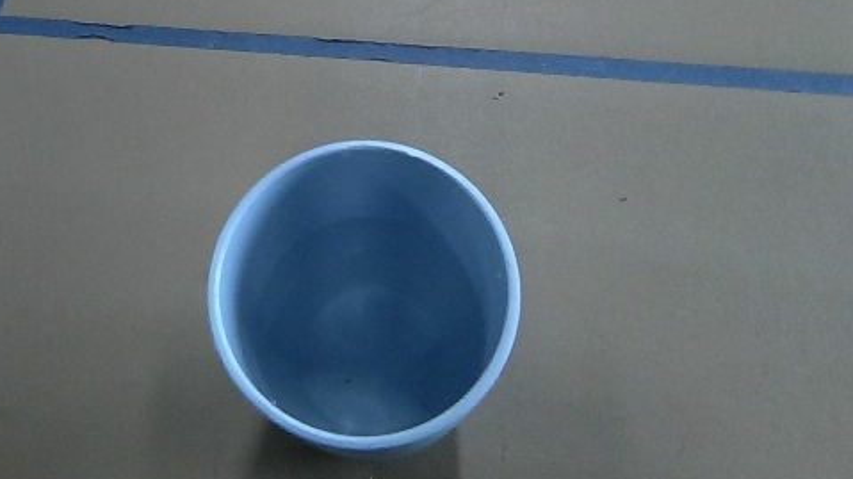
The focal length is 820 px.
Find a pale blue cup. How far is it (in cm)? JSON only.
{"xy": [362, 294], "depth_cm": 29.2}
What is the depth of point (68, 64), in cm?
37.4
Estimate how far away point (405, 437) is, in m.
0.19
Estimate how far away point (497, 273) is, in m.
0.22
